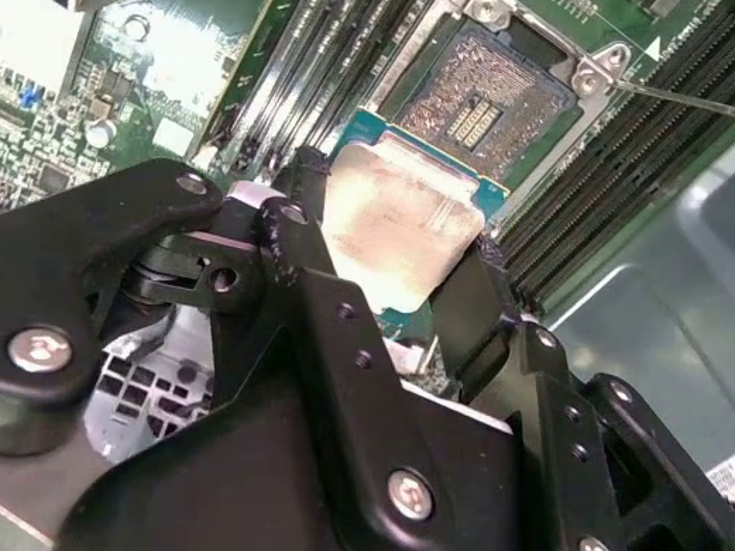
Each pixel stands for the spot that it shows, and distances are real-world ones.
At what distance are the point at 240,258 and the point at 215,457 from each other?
0.047 meters

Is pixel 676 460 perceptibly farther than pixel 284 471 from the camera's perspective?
Yes

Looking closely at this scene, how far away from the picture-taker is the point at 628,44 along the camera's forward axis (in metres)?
0.195

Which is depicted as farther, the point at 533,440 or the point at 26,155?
the point at 26,155

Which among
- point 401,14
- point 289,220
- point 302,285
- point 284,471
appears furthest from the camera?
point 401,14

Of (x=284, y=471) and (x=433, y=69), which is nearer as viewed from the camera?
(x=284, y=471)

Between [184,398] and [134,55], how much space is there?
0.594 ft

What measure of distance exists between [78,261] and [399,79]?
153 mm

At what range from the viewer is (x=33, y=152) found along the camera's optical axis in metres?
0.220

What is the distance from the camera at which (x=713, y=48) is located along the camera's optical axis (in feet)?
0.636

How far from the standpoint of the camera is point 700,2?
0.613 feet

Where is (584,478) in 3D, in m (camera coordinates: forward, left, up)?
(0.081, -0.031, -0.029)

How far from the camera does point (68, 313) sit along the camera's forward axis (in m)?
0.065

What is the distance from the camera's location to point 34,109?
0.209 m

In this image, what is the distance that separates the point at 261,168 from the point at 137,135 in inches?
2.03

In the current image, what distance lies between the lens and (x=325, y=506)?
0.212 ft

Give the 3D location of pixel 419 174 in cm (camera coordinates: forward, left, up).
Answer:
(13.7, -1.3, 2.5)

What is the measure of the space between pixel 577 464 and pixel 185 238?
0.238ft

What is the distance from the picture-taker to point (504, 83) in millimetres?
197

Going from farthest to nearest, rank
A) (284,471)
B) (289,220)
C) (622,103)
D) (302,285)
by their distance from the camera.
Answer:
1. (622,103)
2. (289,220)
3. (302,285)
4. (284,471)

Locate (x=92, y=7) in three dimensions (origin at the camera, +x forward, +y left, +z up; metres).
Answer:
(0.137, 0.070, 0.068)

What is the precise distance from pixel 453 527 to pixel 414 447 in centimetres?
1.0

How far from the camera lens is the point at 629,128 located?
213 mm
